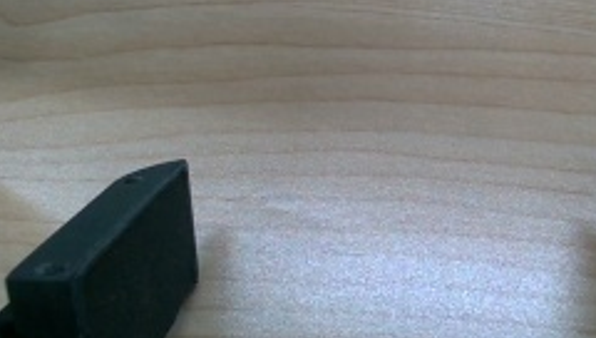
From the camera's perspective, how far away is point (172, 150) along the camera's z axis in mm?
118

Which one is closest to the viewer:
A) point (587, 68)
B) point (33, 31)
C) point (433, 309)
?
point (433, 309)

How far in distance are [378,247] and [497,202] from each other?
0.026 metres

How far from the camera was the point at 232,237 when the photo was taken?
10.8cm

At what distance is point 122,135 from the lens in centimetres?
12.1

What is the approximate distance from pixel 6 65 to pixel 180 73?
0.042 m

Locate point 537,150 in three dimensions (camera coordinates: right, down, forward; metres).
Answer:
(0.051, -0.004, 0.109)

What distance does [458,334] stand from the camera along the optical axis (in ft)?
0.309

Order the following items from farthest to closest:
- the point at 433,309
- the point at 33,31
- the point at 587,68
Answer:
the point at 33,31 > the point at 587,68 > the point at 433,309

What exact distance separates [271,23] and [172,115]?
33 mm

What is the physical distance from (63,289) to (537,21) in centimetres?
11.5

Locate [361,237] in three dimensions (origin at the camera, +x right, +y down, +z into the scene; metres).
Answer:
(0.013, 0.013, 0.105)

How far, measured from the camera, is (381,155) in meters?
0.112

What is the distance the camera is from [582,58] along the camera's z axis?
0.388 ft

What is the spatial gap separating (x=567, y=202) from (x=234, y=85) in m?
0.076

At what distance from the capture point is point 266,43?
12.9 centimetres

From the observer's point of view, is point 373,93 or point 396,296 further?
point 373,93

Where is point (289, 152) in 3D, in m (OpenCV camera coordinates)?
(-0.002, -0.003, 0.115)

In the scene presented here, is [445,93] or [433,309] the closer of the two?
[433,309]

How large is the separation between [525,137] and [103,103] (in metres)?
0.093

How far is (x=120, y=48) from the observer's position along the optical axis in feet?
0.436

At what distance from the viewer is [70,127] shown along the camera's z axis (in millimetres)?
123

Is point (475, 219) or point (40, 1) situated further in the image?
point (40, 1)
